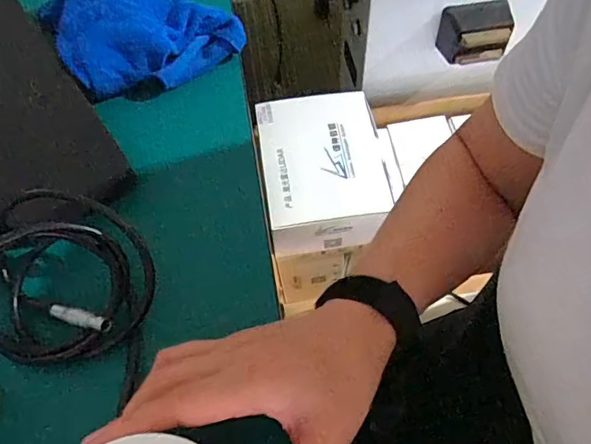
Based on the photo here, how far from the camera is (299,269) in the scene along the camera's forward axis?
1016 millimetres

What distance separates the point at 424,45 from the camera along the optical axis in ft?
3.126

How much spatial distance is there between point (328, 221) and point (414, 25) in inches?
15.19

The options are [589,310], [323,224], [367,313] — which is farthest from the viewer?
[323,224]

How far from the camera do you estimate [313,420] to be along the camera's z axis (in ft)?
0.886

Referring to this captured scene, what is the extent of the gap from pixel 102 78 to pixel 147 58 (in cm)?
4.0

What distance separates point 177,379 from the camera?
0.885 feet

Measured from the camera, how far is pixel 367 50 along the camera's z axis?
946 millimetres

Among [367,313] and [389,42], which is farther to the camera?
[389,42]

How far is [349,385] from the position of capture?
283 millimetres

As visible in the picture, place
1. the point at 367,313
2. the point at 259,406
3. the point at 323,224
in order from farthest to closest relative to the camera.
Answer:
the point at 323,224, the point at 367,313, the point at 259,406

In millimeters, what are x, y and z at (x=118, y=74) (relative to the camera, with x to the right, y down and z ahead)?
(-147, -122, 437)

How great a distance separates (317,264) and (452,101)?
17.39 inches

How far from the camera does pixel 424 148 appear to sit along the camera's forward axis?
1069mm

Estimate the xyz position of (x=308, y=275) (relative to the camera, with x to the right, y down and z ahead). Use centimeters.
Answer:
(2.7, 10.6, 103.2)

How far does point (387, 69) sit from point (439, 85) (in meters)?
0.131

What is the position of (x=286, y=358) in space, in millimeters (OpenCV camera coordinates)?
(-4, 72, 273)

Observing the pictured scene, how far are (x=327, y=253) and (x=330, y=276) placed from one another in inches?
3.75

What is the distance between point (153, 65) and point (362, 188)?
19.36 inches

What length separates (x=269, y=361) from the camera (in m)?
0.271

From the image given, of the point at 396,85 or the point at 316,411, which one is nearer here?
the point at 316,411

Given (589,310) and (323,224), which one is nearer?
(589,310)

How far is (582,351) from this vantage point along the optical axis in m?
0.242
